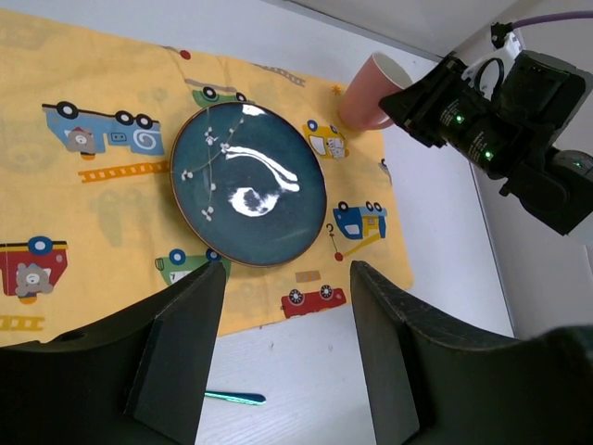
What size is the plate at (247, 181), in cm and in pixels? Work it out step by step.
True size ≈ 21.1 cm
Edge pixels: (209, 106), (287, 261)
Size in the image = √((287 − 209)² + (261 − 106)²) = 174 px
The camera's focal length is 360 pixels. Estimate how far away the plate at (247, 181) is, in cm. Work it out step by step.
Depth = focal length × true size ÷ size in the image = 360 × 21.1 ÷ 174 = 43.7 cm
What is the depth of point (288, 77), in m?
0.56
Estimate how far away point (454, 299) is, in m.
0.66
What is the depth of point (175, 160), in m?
0.40
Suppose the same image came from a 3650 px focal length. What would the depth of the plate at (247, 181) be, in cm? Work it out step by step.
Depth = focal length × true size ÷ size in the image = 3650 × 21.1 ÷ 174 = 442.6 cm
